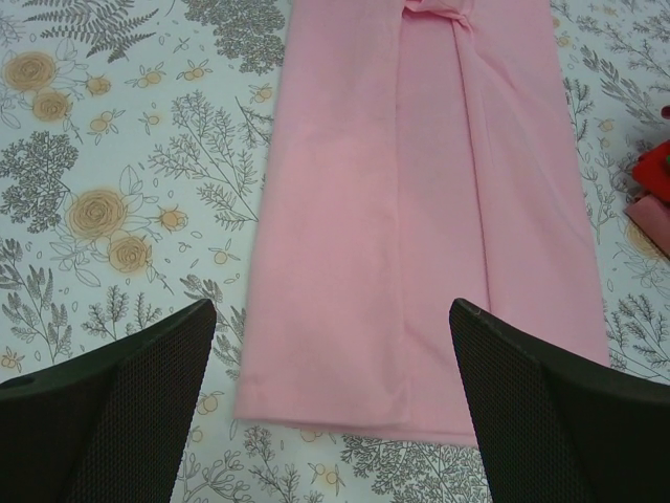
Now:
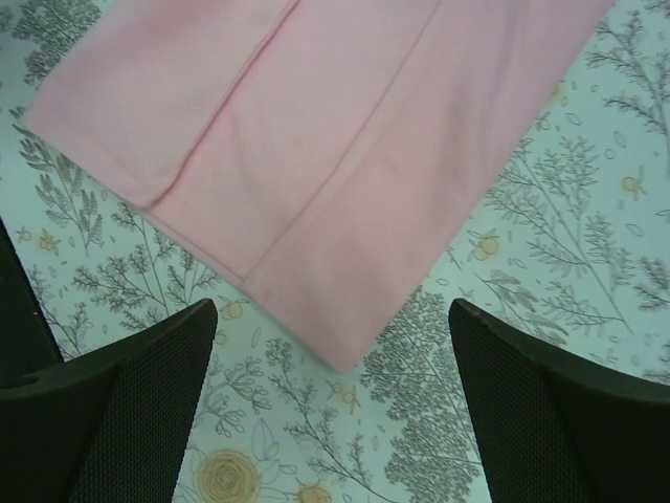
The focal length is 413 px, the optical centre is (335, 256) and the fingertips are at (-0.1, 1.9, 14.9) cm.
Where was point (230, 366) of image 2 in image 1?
[209, 464]
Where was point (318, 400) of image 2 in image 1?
[302, 487]
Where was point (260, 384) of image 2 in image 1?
[240, 478]
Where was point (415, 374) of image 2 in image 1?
[392, 442]
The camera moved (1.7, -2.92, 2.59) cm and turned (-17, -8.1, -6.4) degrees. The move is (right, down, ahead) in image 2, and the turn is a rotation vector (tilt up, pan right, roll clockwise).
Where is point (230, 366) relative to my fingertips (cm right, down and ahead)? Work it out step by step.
Same point in image 1: (209, 464)
Lens distortion: small
With the camera's turn undone = (209, 464) rotated by (17, 8.1, 6.4) degrees = (266, 313)
Parallax in y = 313 - 366 = -53 px
Pixels from centre = 313 - 256 = 57 px
Depth = (focal length * move down - pixels from centre * move ahead) / parallax = (413 * (-2.92) - 57 * 2.59) / (-53) = (-1205.96 - 147.63) / (-53) = -1353.59 / (-53) = 25.5 cm
Right of the camera = (x - centre x) * depth / focal length = (230 - 335) * 25.5 / 413 = -6.5 cm
Down from the camera = (y - centre y) * depth / focal length = (366 - 256) * 25.5 / 413 = 6.8 cm
Offset = (right, down, depth) - fingertips = (-6.5, 6.8, 25.5) - (-0.1, 1.9, 14.9) = (-6.4, 4.9, 10.6) cm
Is that point where the fingertips would close? no
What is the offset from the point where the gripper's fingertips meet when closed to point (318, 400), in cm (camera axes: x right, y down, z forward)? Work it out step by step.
Same point in image 1: (302, 487)
Lens distortion: small
With the camera's turn undone = (302, 487) rotated by (17, 8.1, 6.4) degrees = (345, 344)
Parallax in y = 344 - 400 = -56 px
Pixels from centre = 344 - 256 = 88 px
Depth = (focal length * move down - pixels from centre * move ahead) / parallax = (413 * (-2.92) - 88 * 2.59) / (-56) = (-1205.96 - 227.92) / (-56) = -1433.88 / (-56) = 25.6 cm
Right of the camera = (x - centre x) * depth / focal length = (318 - 335) * 25.6 / 413 = -1.1 cm
Down from the camera = (y - centre y) * depth / focal length = (400 - 256) * 25.6 / 413 = 8.9 cm
Offset = (right, down, depth) - fingertips = (-1.1, 8.9, 25.6) - (-0.1, 1.9, 14.9) = (-1.0, 7.0, 10.7) cm
Is that point where the fingertips would close? no
